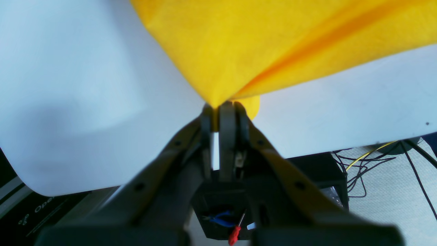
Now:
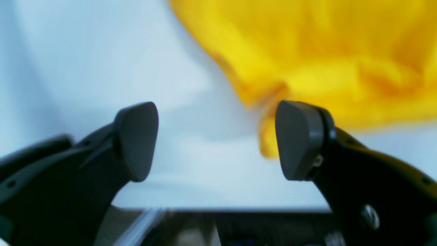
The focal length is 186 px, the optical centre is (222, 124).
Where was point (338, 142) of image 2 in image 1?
on the gripper
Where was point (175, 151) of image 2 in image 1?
[92, 112]
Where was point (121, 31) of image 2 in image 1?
out of view
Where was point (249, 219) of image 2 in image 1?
[222, 190]
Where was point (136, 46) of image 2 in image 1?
out of view
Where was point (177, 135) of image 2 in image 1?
[88, 89]
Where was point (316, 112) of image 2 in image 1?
on the gripper
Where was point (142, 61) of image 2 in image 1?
out of view
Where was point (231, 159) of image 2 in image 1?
[163, 111]
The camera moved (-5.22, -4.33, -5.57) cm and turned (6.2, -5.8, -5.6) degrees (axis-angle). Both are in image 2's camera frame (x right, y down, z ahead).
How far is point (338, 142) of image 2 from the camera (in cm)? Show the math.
Match in image 1: it moves with the camera, so can't triangulate
Depth ~ 6.8 cm
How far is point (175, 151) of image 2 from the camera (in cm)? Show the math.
Match in image 1: (92, 112)
Lens distortion: small
Corrected for the turn = (92, 112) rotated by (-6.2, 5.8, 5.6) degrees = (119, 121)
Shift in x = 119 - 175 = -56 px
Pixels from centre = 119 - 222 = -103 px
Depth = (focal length * move right - pixels from centre * move ahead) / shift = (186 * (-5.22) - (-103) * (-5.57)) / (-56) = (-970.92 - 573.71) / (-56) = -1544.63 / (-56) = 27.6 cm
